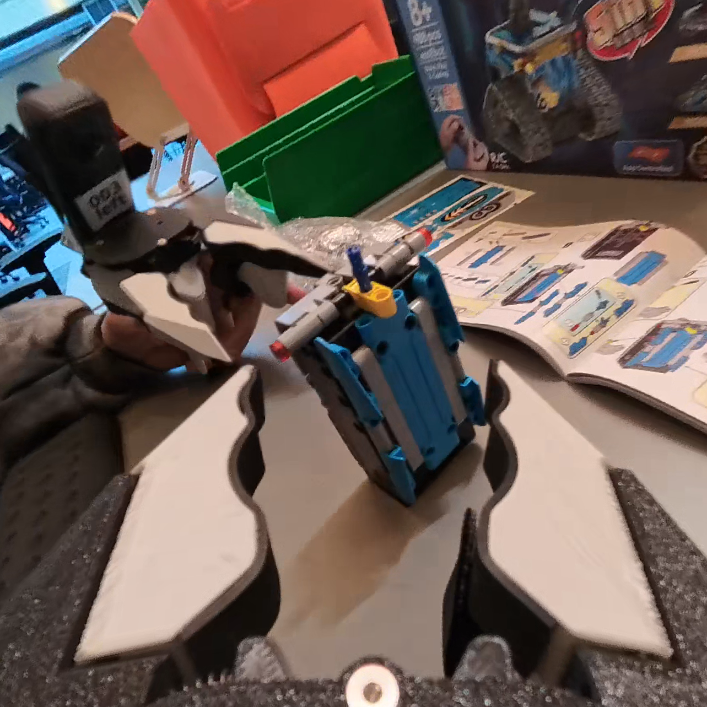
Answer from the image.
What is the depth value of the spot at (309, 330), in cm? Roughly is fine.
17
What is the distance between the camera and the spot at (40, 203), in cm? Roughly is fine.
500
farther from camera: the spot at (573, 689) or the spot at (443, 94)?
spot at (443, 94)
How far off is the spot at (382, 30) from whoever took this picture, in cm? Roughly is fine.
74
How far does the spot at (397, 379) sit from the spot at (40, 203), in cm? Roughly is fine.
596
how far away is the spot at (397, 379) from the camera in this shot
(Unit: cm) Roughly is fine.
18
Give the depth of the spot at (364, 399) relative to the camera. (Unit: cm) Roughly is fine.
17
